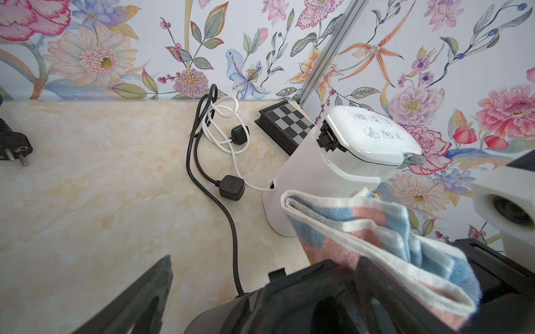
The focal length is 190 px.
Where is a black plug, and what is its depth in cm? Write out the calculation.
Pixel: (231, 186)
Edge pixels: (218, 183), (243, 191)
Size in the image = √((243 - 218)² + (191 - 183)²) = 26 px
True size ≈ 4.9 cm
Depth = focal length · true size / size in the image = 190 · 4.9 / 26 = 35.8 cm
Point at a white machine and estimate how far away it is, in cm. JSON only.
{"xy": [354, 151], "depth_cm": 23.3}
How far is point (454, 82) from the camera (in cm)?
47.2
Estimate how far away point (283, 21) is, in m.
0.520
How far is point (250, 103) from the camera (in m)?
0.618
